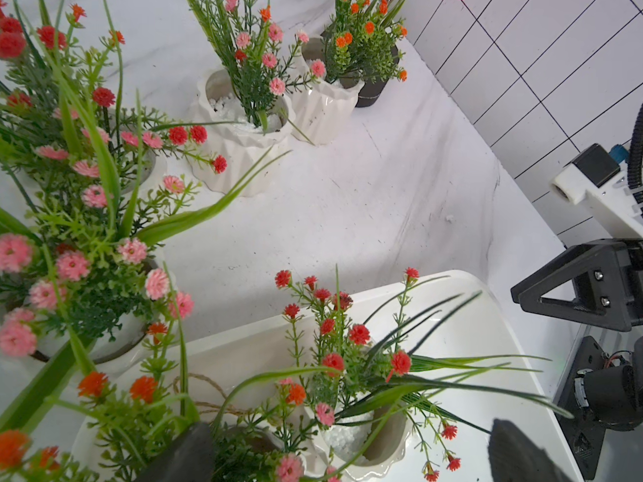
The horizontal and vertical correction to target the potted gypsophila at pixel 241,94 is 8.1 cm to the left and 7.1 cm up.
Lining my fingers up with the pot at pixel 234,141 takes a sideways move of 8.9 cm to the left.
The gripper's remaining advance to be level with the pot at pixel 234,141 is 22.1 cm.
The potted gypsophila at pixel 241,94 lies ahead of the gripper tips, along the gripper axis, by 22.6 cm.
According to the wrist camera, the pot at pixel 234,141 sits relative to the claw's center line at 3.8 cm up.
